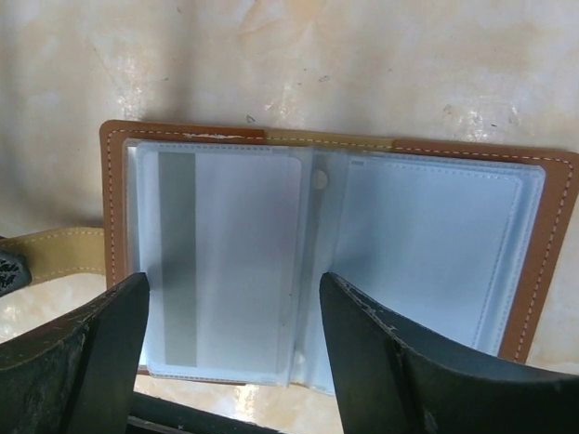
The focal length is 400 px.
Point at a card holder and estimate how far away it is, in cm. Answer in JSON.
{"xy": [254, 217], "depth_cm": 14.3}
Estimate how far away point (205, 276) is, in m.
0.151
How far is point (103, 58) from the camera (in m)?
0.147
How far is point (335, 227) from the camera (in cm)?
14.3
